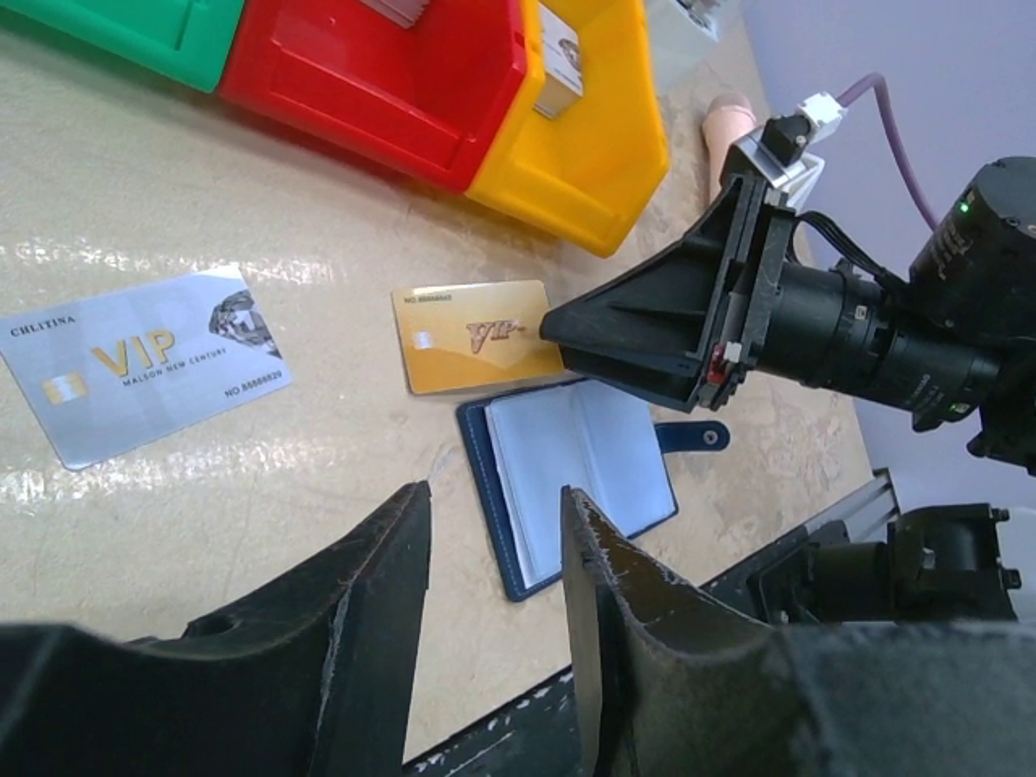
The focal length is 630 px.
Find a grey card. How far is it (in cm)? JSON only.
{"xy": [117, 371], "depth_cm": 21.6}
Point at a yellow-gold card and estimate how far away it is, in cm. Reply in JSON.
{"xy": [465, 335], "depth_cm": 33.2}
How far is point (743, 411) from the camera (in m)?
0.54
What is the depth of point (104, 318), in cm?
21.7
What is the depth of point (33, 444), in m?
0.20
